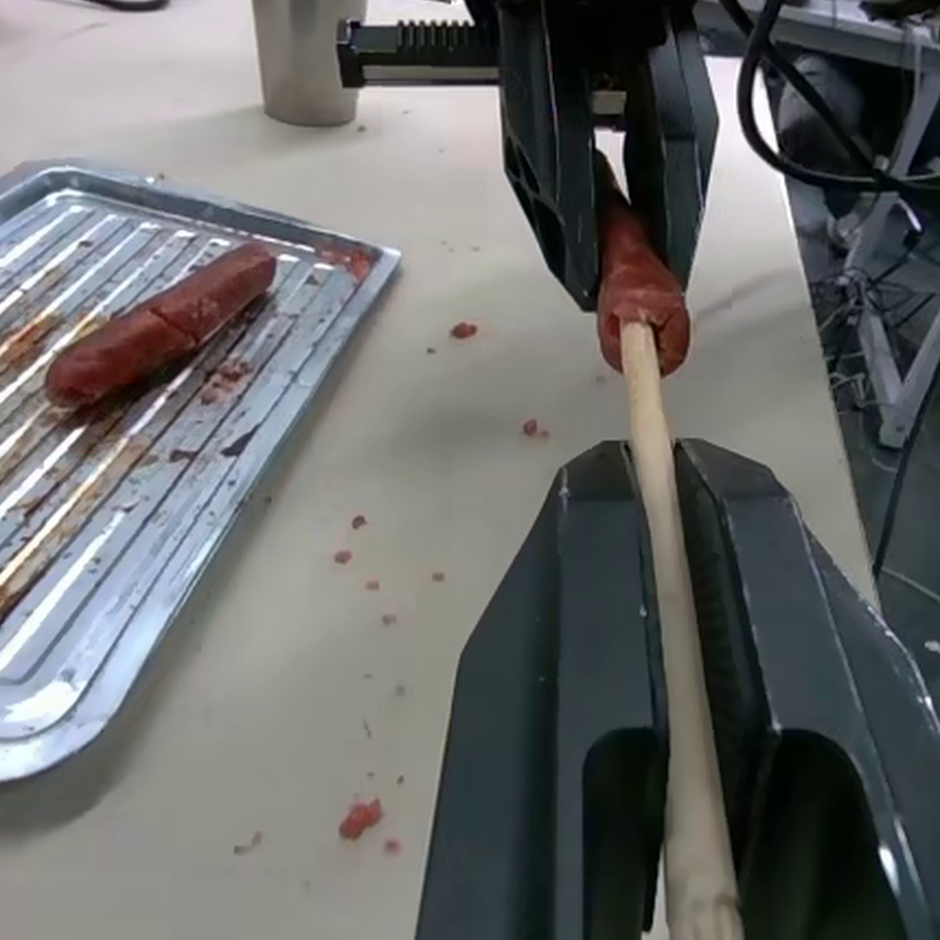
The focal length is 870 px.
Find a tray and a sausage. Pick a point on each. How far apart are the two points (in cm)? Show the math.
Tray: at (82, 522), depth ~ 20.3 cm
Sausage: at (180, 316), depth ~ 25.9 cm
Difference across the image ~ 5.5 cm
Depth difference = 25.9 - 20.3 = 5.6 cm
Straight-line distance = sqrt(difference across the image**2 + depth difference**2) = sqrt(5.5**2 + 5.6**2) = 7.8 cm
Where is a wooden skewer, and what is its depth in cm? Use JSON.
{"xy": [702, 884], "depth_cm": 6.2}
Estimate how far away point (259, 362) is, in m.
0.269
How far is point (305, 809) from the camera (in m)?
0.159
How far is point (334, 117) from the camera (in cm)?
46.0
